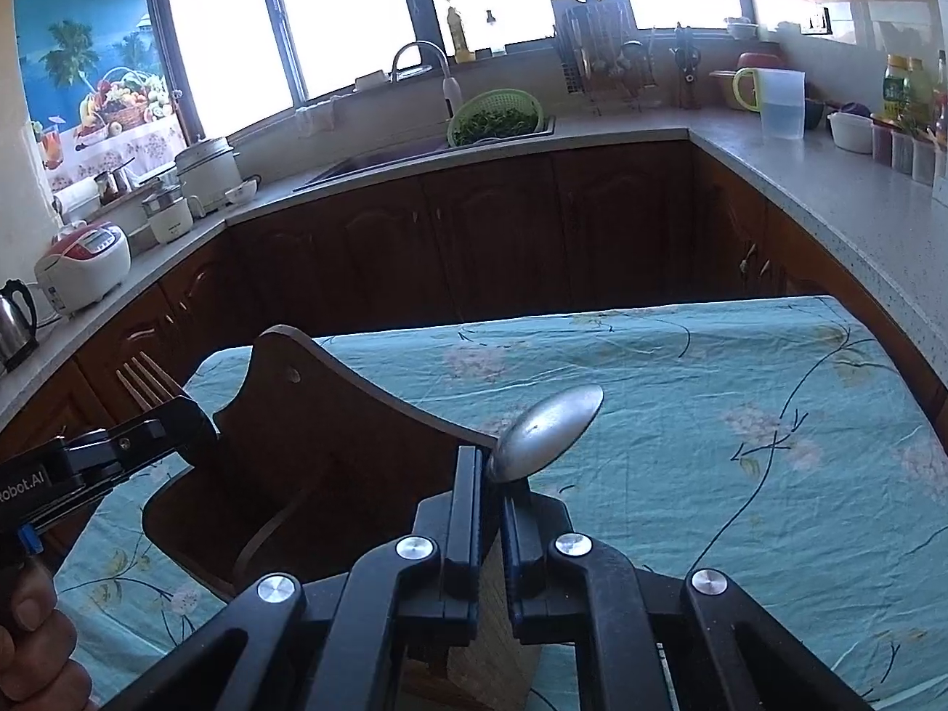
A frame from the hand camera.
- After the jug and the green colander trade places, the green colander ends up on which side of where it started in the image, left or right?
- Right.
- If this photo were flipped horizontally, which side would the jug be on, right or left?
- Left.
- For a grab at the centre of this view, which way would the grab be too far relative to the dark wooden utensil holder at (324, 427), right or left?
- Right.
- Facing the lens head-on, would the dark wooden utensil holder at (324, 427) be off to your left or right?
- Right.
